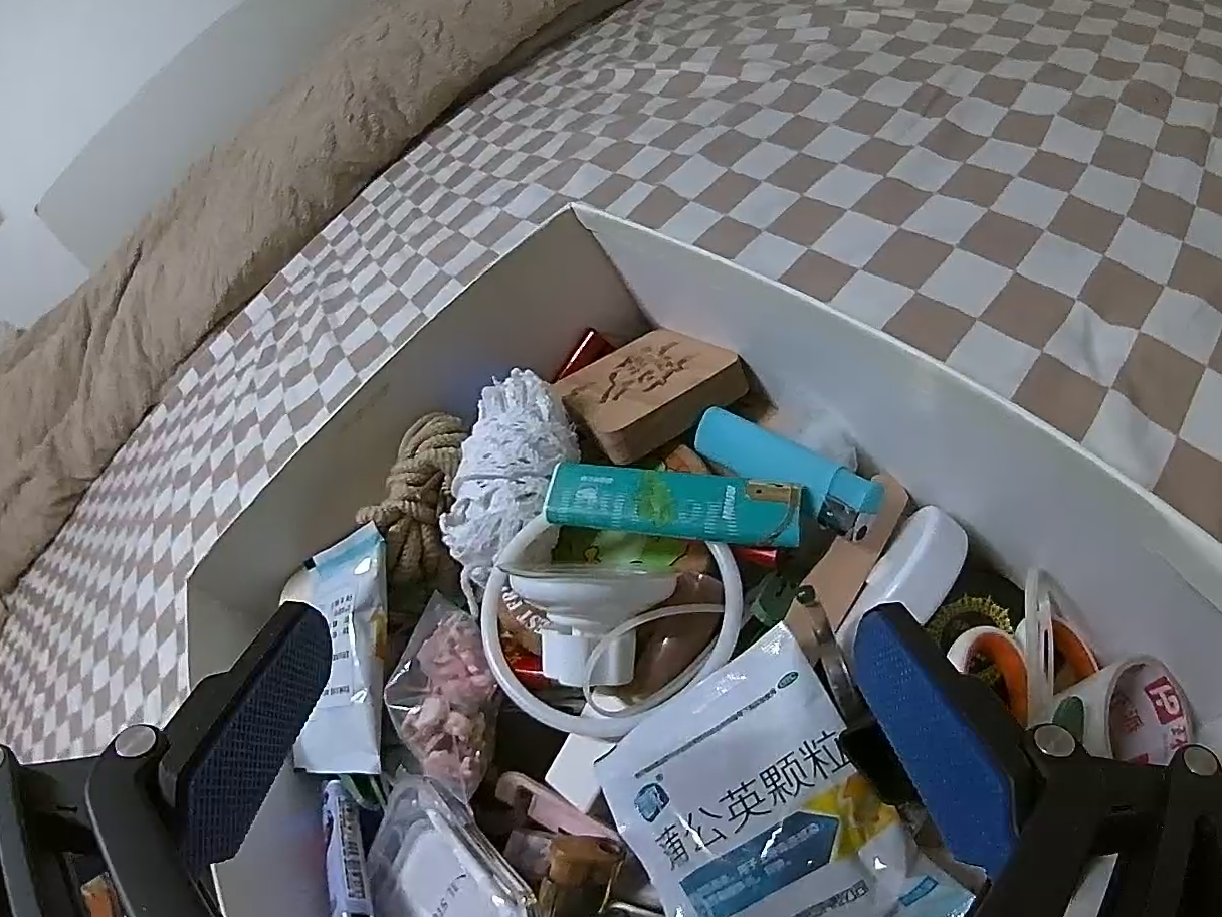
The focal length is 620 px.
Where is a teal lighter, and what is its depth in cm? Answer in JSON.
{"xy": [692, 507], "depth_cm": 18.4}
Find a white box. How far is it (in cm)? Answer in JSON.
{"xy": [531, 325], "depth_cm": 28.1}
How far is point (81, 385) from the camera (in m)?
0.759
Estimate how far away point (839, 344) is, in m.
0.160
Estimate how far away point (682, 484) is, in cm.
18.9
